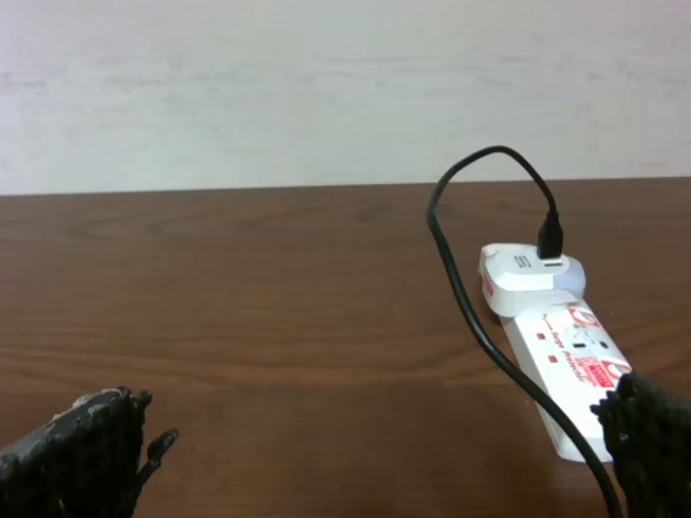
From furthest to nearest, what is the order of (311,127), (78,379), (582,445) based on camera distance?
(311,127)
(78,379)
(582,445)

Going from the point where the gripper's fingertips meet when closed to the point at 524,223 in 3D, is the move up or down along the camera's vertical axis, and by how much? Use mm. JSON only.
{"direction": "up", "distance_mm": 72}

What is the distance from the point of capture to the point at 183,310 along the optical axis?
39.9cm

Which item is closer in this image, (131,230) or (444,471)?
(444,471)

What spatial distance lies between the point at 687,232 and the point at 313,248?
0.392 m

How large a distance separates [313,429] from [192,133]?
0.412 metres

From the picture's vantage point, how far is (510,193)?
0.565 meters

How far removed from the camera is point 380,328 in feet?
1.203

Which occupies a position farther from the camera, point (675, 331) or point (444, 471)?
point (675, 331)

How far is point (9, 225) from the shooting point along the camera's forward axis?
1.796 feet

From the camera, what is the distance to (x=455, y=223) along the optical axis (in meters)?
0.503

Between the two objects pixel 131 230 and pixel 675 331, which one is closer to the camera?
pixel 675 331

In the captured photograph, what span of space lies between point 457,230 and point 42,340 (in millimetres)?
386

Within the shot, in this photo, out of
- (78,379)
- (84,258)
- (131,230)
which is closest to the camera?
(78,379)

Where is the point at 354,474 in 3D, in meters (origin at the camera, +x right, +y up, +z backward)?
(0.006, -0.121, -0.263)

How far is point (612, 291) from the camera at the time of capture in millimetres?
395

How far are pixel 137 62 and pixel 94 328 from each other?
0.312m

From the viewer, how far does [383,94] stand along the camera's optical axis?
1.758ft

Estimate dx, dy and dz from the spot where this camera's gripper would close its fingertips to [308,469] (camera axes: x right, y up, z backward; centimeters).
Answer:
(-2.4, -8.6, -17.2)

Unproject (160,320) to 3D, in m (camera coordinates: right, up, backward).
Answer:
(-0.151, -0.050, -0.389)

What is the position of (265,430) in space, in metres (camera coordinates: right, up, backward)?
(-0.049, -0.106, -0.291)

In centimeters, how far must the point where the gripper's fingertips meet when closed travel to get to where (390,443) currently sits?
19.9

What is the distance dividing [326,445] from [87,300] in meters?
0.266

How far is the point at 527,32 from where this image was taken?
50.2 cm

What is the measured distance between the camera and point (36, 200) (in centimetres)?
60.3

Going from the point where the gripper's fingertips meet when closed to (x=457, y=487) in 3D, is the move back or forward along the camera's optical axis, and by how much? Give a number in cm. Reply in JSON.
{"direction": "forward", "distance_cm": 15.8}

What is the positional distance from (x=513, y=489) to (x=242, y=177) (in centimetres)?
47.0
